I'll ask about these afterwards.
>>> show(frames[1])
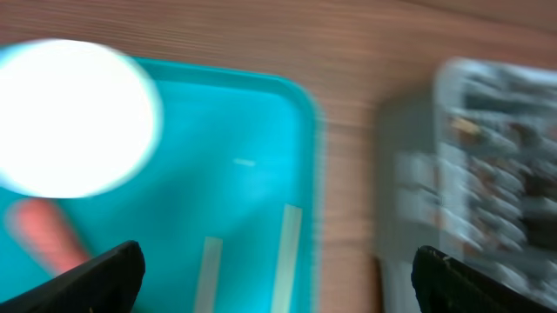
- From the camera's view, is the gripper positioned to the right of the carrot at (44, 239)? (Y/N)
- Y
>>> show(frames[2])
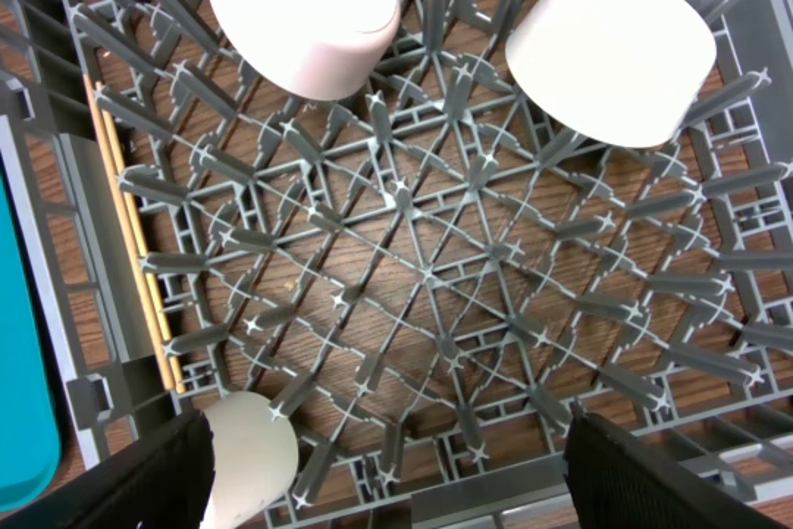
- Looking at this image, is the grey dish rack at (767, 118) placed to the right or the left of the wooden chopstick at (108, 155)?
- right
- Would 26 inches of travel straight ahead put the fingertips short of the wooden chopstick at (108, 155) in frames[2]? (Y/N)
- N
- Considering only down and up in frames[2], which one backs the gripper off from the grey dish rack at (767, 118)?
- down
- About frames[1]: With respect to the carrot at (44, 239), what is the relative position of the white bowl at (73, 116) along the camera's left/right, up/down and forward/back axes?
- right by 1.0 inches; up by 3.7 inches; back by 0.2 inches
